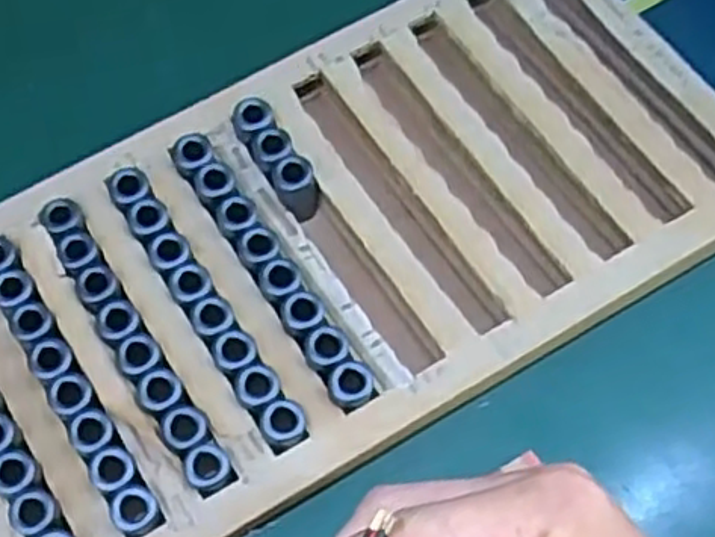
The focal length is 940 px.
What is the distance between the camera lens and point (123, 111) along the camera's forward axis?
1.535 ft

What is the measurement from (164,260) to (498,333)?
13.7 cm

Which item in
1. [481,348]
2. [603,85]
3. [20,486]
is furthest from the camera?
[603,85]

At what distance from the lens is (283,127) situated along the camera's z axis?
41.2 cm

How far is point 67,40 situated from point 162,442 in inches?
9.00

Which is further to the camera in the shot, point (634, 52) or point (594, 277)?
point (634, 52)

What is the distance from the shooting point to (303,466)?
35.0 cm

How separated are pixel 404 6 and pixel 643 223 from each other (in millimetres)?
146

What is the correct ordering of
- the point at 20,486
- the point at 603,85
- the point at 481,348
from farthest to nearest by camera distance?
the point at 603,85 → the point at 481,348 → the point at 20,486

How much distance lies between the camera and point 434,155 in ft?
1.42

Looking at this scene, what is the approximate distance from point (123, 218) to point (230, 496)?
12.6 centimetres

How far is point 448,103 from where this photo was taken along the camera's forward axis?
42.2 centimetres

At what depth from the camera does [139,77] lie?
18.62 inches

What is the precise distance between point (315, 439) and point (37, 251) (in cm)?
13.9

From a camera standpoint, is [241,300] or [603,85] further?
[603,85]

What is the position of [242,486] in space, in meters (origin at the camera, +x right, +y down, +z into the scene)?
(-0.043, 0.081, 0.345)

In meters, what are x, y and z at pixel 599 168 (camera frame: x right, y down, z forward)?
(0.101, -0.041, 0.409)

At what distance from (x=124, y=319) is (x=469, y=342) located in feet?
0.45

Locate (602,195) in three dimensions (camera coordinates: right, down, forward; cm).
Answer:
(10.2, -3.0, 40.5)

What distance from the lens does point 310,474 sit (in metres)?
0.35

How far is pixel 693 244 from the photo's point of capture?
1.297ft

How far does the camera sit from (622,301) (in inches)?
15.09
